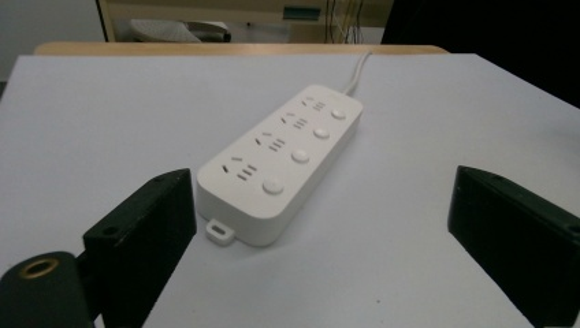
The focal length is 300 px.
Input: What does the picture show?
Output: A white power strip lies on a white tabletop between two black gripper fingers.
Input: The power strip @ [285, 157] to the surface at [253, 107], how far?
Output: I'd say 124 mm.
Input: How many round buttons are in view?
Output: Four round buttons
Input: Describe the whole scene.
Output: A white power strip with a row of sockets and round buttons lies diagonally on a white surface, its cord running off toward the back. Black gripper fingers reach in from the left and right sides. Behind the table's wooden edge are some wooden furniture, cables and a blurry white object.
